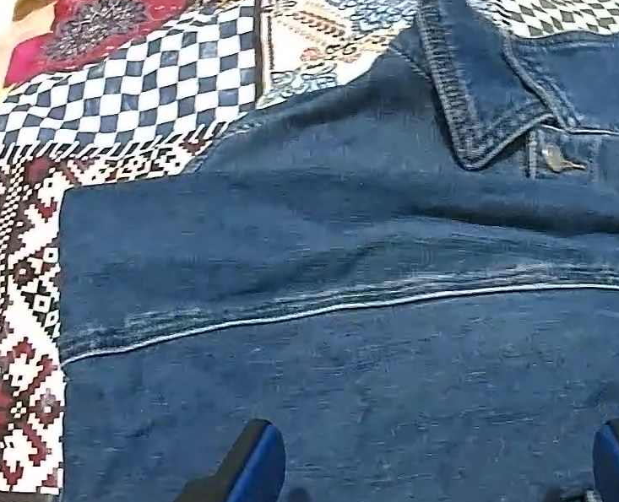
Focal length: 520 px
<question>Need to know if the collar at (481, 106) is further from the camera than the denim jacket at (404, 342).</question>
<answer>Yep</answer>
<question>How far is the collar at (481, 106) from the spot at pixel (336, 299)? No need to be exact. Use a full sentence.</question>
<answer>Taking depth into account, the collar at (481, 106) and the spot at pixel (336, 299) are 12 centimetres apart.</answer>
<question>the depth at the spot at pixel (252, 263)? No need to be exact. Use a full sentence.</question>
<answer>From the lens, the spot at pixel (252, 263) is about 22 centimetres away.</answer>
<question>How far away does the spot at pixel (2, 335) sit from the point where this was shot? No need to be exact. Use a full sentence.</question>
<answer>Along the camera's viewing axis, the spot at pixel (2, 335) is 26 centimetres out.</answer>
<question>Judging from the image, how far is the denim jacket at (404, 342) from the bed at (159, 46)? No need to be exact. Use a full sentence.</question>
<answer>The distance from the denim jacket at (404, 342) to the bed at (159, 46) is 28 centimetres.</answer>
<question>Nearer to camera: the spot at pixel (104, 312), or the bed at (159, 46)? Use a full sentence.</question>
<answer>Between the bed at (159, 46) and the spot at pixel (104, 312), the nearer to the camera turns out to be the spot at pixel (104, 312).</answer>
